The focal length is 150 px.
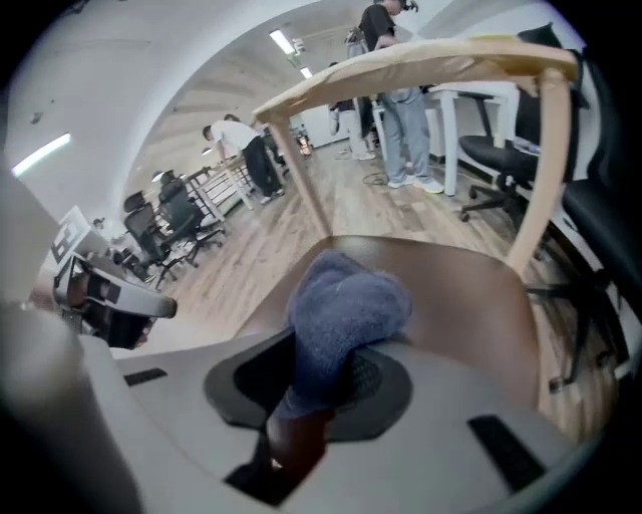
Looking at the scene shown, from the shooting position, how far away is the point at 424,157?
864 mm

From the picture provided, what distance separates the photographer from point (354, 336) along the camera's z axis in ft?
0.22

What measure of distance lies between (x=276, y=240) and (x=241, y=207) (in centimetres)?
189.1

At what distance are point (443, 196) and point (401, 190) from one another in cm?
35.3

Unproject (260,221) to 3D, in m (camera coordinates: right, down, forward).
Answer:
(-0.641, -0.435, 1.718)

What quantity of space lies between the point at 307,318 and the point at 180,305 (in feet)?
5.55

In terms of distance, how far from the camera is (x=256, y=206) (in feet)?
7.39

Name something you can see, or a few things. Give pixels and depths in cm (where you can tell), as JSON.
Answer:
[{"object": "cloth", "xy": [346, 305], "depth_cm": 8.0}, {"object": "seat", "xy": [471, 301]}]

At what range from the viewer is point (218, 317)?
867 millimetres

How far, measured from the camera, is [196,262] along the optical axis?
1570mm

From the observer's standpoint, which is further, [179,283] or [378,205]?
[179,283]

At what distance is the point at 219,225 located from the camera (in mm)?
2370

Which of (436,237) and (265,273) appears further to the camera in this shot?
(265,273)

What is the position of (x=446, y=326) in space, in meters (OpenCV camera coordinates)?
(0.145, 0.075, 0.127)

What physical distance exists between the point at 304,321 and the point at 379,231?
92.5cm

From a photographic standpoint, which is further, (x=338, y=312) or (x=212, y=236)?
(x=212, y=236)

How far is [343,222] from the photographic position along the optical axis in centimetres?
109.0

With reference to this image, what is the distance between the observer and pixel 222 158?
1.70m
